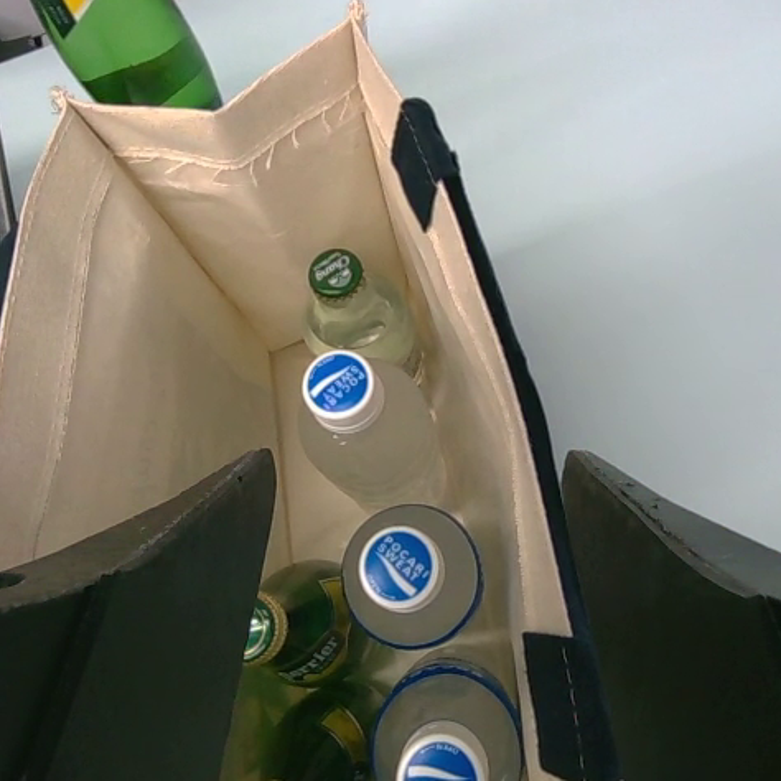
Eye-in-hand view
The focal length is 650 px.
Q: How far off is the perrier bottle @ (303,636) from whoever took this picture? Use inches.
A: 11.4 in
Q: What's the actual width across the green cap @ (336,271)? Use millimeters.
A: 27 mm
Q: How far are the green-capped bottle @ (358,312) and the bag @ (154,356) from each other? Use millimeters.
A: 101 mm
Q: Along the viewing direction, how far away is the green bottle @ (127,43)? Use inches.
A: 13.4 in
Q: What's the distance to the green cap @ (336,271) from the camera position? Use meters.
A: 0.318 m
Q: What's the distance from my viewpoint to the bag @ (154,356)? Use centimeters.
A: 29.8 cm
